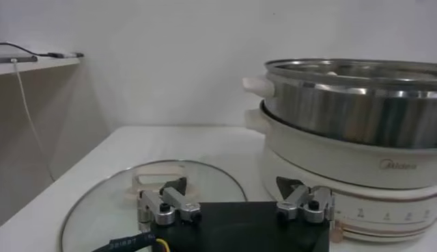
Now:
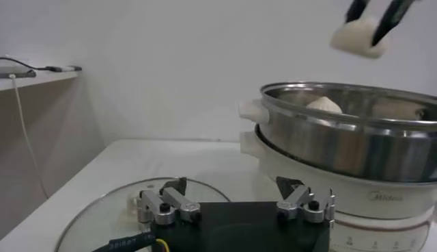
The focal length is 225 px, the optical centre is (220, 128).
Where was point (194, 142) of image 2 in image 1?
[198, 127]
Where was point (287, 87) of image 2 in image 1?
[293, 64]
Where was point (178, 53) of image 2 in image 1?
[180, 36]
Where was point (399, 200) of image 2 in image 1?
[413, 169]
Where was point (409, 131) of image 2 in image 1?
[425, 91]
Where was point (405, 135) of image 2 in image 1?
[420, 97]
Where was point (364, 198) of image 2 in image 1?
[376, 167]
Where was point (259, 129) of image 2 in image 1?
[264, 106]
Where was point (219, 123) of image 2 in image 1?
[224, 107]
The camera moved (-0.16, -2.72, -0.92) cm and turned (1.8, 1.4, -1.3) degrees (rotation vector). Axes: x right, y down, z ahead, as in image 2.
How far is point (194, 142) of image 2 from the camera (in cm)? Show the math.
Same point in image 1: (198, 127)
Lens distortion: small
With the camera's turn undone = (198, 127) rotated by (-1.8, -1.4, 1.3) degrees = (192, 134)
Disparity in y = 134 − 142 = -8 px, too small to triangulate
Depth ≈ 70.9 cm
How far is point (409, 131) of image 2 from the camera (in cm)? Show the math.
Same point in image 1: (425, 91)
Lens distortion: small
With the camera's turn undone = (425, 91) rotated by (-1.8, -1.4, 1.3) degrees = (415, 103)
Disparity in y = 103 − 131 = -28 px
Pixels from centre = 103 − 128 = -25 px
Depth = (focal length × move down − pixels from centre × move ahead) ÷ disparity = (225 × (-2.72) − (-25) × (-0.92)) ÷ (-28) = (-612 − 23) ÷ (-28) = -635 ÷ (-28) = 22.7 cm
